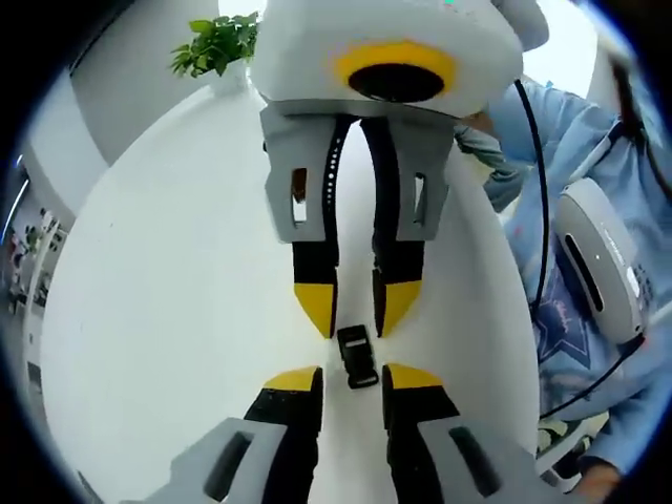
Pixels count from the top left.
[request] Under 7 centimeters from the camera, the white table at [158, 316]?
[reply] no
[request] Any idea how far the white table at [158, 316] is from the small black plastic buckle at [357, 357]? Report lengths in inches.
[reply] I get 7.4 inches.
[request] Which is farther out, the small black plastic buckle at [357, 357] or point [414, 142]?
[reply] Looks like the small black plastic buckle at [357, 357].
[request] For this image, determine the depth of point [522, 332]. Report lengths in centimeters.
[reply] Depth: 13.5 centimeters.
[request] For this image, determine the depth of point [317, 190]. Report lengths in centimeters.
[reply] Roughly 8.8 centimeters.
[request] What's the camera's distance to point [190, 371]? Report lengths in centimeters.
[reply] Point [190, 371] sits about 12.9 centimeters away.
